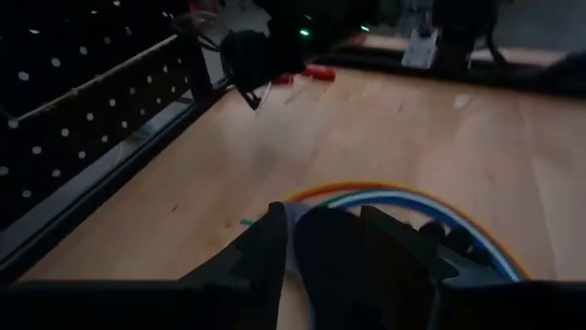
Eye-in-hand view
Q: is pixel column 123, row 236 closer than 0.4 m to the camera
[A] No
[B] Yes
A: B
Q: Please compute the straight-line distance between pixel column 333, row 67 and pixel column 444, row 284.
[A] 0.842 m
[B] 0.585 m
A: B
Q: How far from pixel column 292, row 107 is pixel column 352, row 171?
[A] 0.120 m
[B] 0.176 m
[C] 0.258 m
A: B
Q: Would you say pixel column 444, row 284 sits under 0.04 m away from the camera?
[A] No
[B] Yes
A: A
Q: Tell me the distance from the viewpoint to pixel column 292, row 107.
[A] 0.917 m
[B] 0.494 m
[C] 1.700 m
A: B
